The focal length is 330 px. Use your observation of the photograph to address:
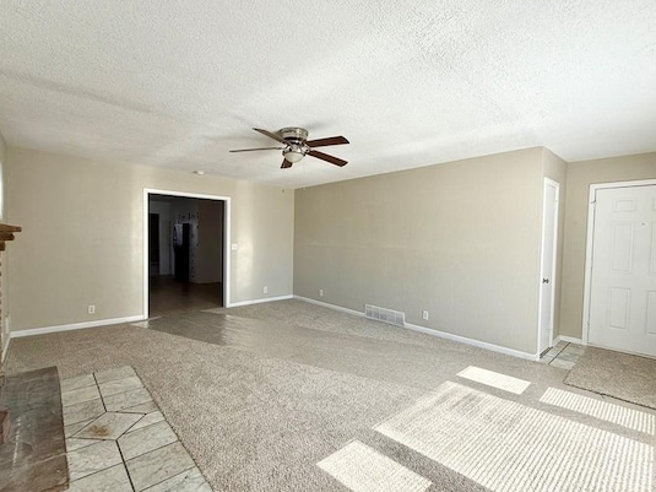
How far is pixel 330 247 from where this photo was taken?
6376mm

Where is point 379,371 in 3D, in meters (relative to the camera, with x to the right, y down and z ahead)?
(0.54, 1.31, 3.38)

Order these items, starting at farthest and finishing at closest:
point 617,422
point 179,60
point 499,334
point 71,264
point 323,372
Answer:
point 71,264 → point 499,334 → point 323,372 → point 617,422 → point 179,60

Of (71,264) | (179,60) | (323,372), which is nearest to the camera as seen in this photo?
(179,60)

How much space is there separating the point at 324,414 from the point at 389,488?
0.85m

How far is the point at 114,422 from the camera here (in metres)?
2.41

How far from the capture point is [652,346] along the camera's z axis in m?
3.68

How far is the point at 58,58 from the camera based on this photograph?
2.08m

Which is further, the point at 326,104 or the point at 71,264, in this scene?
the point at 71,264

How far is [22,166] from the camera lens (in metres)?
4.32

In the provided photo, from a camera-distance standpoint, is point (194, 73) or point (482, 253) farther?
point (482, 253)

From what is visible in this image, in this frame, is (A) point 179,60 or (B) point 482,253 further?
(B) point 482,253

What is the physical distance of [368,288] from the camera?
5631 mm

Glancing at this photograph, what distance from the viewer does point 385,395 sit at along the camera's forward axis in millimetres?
2848

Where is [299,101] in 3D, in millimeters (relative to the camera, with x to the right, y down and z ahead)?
(-216, -1129, 2560)

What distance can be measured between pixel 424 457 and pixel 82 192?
5.37 m

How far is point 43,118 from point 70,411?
264 centimetres

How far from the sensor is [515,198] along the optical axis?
3.79 metres

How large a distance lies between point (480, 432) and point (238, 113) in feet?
10.4

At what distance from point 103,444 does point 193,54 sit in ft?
8.34

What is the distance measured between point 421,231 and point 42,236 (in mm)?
5221

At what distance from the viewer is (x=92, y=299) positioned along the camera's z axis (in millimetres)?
4859

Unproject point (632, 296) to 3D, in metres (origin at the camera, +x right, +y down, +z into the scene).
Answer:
(3.67, 0.61, 3.81)
